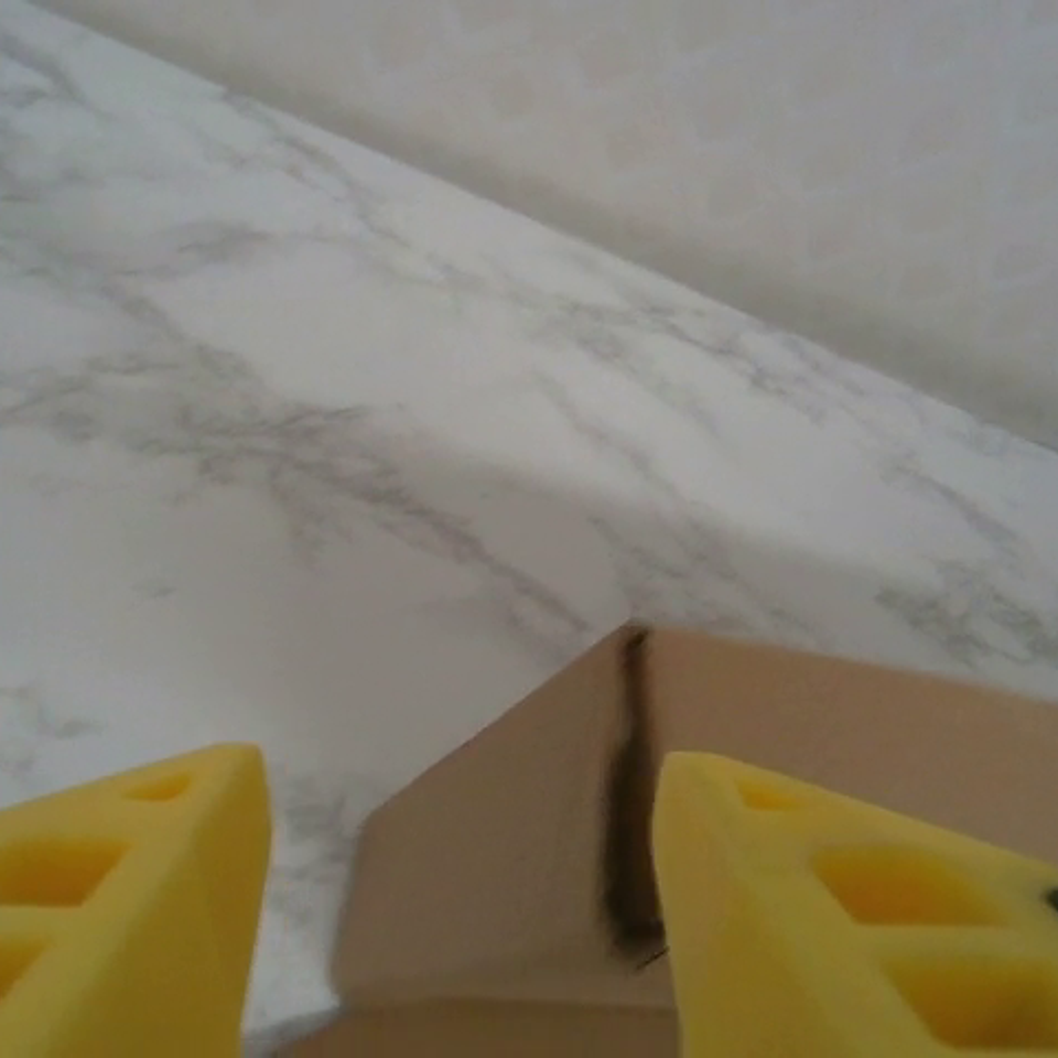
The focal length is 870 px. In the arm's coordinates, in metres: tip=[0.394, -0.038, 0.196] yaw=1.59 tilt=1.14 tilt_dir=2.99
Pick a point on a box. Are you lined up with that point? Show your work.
Box: at (505, 849)
Going straight down, the gripper lands at: (227, 974)
Offset right in the picture: about 0.034 m
Offset up in the picture: about 0.012 m
Picture right, in the arm's axes = (cos(yaw), sin(yaw)) = (cos(1.59), sin(1.59)) = (-0.019, 1.000)
Picture up, in the arm's axes = (-sin(yaw), cos(yaw)) = (-1.000, -0.019)
Move = offset right * picture right + offset up * picture up = 0.034 * (-0.019, 1.000) + 0.012 * (-1.000, -0.019) = (-0.013, 0.034) m
New position = tip + move = (0.394, -0.038) + (-0.013, 0.034) = (0.381, -0.004) m
Length of the move = sqrt((-0.013)^2 + 0.034^2) = 0.036 m
Lined up (within 0.02 m)? 0.036 >= 0.02, so no
